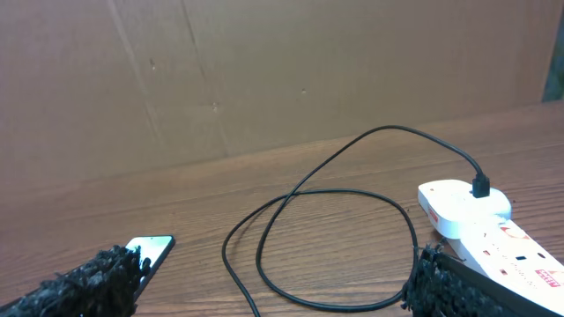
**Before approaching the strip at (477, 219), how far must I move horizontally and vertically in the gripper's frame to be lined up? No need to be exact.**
Right by 19 centimetres; down by 10 centimetres.

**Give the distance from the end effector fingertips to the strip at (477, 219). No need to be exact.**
27 centimetres.

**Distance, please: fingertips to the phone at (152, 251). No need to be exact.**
36 centimetres.

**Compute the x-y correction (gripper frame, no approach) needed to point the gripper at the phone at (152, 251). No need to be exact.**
Left by 18 centimetres; down by 21 centimetres.

